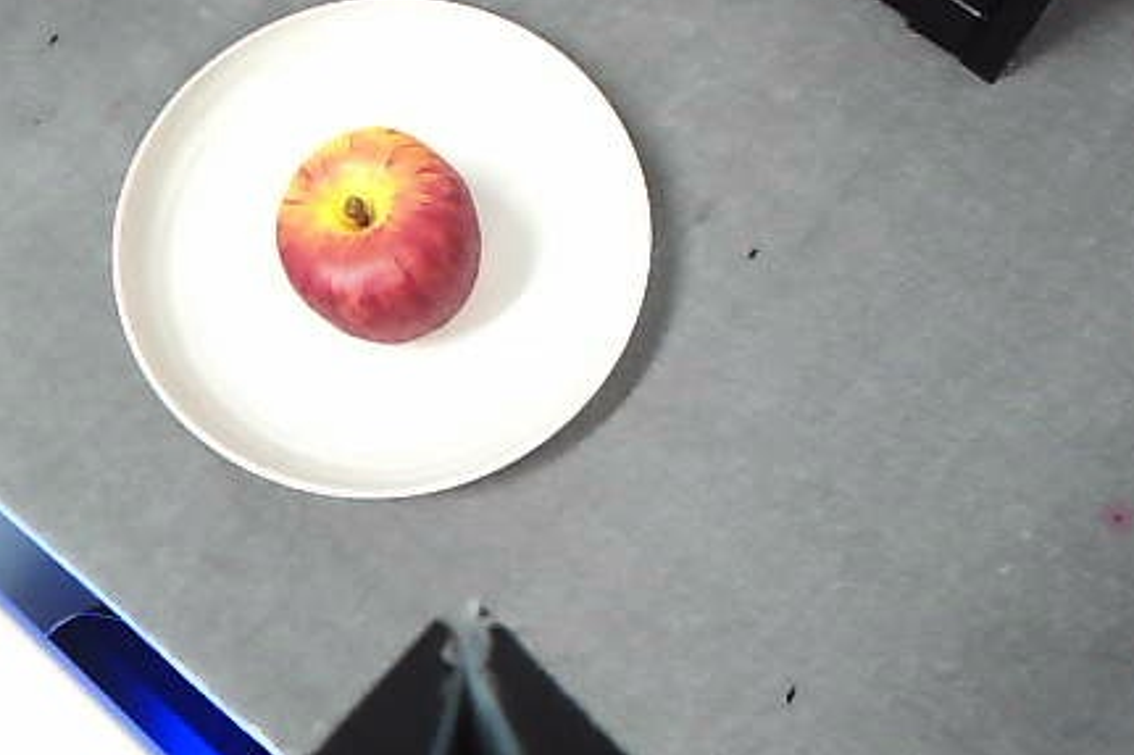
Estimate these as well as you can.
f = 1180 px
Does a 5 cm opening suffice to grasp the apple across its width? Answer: no
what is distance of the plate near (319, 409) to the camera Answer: roughly 44.3 cm
